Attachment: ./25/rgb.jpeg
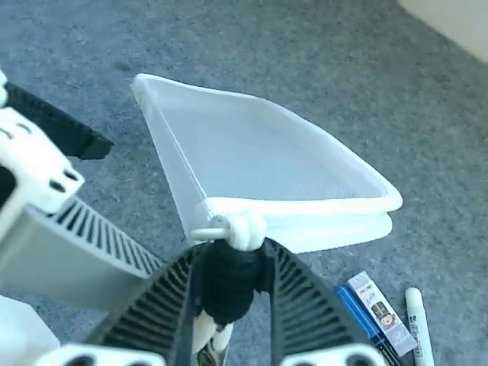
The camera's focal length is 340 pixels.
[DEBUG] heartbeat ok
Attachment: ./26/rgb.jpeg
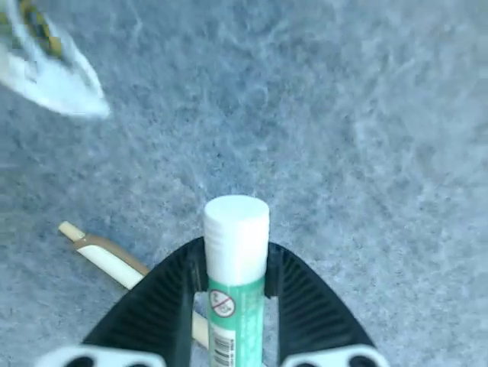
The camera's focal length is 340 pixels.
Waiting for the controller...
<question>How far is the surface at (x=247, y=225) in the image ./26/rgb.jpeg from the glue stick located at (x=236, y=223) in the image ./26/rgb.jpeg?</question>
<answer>0.4 centimeters</answer>
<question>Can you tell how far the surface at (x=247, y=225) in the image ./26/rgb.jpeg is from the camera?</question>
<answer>10.8 centimeters</answer>
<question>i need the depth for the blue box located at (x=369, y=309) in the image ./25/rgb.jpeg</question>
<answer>24.9 centimeters</answer>
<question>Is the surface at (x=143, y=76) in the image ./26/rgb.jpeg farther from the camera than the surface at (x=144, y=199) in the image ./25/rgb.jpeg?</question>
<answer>no</answer>
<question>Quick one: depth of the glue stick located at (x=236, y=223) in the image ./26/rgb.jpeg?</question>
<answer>10.8 centimeters</answer>
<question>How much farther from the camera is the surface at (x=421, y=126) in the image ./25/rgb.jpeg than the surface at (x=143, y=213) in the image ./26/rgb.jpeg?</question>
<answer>18.5 centimeters</answer>
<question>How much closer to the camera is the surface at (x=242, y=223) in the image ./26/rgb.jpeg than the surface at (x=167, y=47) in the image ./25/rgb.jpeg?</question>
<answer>28.8 centimeters</answer>
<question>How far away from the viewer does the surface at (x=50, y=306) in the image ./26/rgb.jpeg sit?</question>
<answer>18.3 centimeters</answer>
